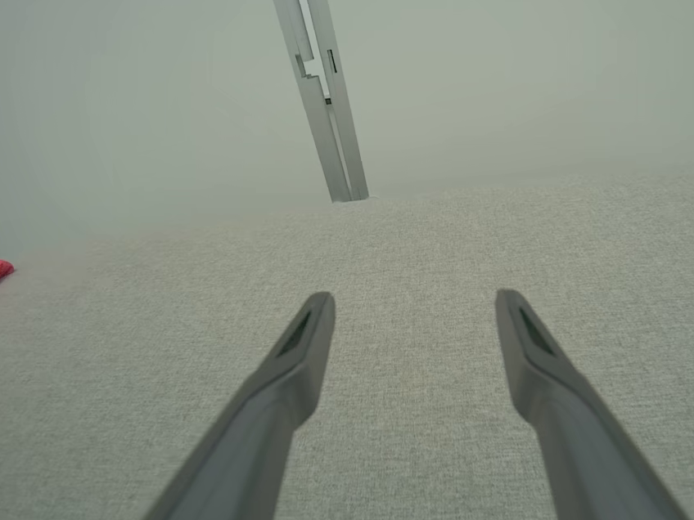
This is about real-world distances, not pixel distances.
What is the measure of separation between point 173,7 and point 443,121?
1.555ft

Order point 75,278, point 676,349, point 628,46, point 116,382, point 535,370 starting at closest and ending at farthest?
point 535,370 → point 676,349 → point 116,382 → point 75,278 → point 628,46

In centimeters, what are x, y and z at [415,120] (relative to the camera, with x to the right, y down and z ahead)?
(12.1, -24.7, 71.1)

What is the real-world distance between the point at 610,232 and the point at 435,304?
167mm

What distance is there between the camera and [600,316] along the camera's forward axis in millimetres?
238

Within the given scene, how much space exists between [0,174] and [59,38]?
35.1cm

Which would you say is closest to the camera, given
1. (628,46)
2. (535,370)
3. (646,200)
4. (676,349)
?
(535,370)

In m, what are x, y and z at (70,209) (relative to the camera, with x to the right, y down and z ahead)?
(-0.590, -0.107, 0.937)

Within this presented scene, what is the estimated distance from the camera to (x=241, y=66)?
2.348ft

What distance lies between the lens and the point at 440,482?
0.184 m

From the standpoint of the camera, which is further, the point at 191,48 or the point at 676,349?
the point at 191,48

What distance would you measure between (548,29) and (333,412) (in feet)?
2.175

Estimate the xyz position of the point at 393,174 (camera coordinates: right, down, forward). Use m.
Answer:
(0.089, -0.164, 0.774)

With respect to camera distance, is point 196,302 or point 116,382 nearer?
point 116,382

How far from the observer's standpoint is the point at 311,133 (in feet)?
2.486

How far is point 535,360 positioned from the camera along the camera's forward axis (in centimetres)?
7.9

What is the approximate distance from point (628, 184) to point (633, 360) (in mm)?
257

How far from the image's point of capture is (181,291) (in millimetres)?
375

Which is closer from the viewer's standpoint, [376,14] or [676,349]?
[676,349]

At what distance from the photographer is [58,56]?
760 millimetres

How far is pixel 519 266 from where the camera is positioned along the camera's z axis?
29.6 centimetres

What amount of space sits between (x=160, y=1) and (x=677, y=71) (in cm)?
84.2

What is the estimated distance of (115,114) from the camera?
802 millimetres
